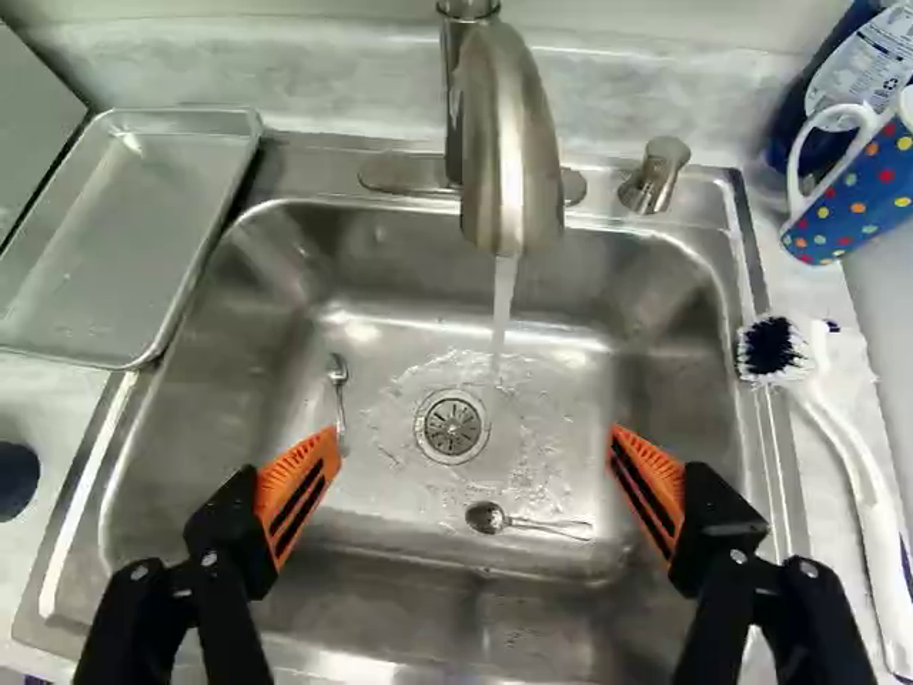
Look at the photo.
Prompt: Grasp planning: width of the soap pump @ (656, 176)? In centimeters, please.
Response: The real-world width of the soap pump @ (656, 176) is close to 4.1 centimeters.

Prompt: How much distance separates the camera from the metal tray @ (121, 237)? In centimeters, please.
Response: From the viewpoint of this photo, the metal tray @ (121, 237) is 37.3 centimeters away.

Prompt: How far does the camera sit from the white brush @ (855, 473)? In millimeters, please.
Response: The distance between the lens and the white brush @ (855, 473) is 270 millimeters.

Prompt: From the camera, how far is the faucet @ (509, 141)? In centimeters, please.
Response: The camera is separated from the faucet @ (509, 141) by 14.8 centimeters.

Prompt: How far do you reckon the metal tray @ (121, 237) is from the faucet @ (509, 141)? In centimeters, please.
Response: The segment joining the metal tray @ (121, 237) and the faucet @ (509, 141) has a length of 46.8 centimeters.

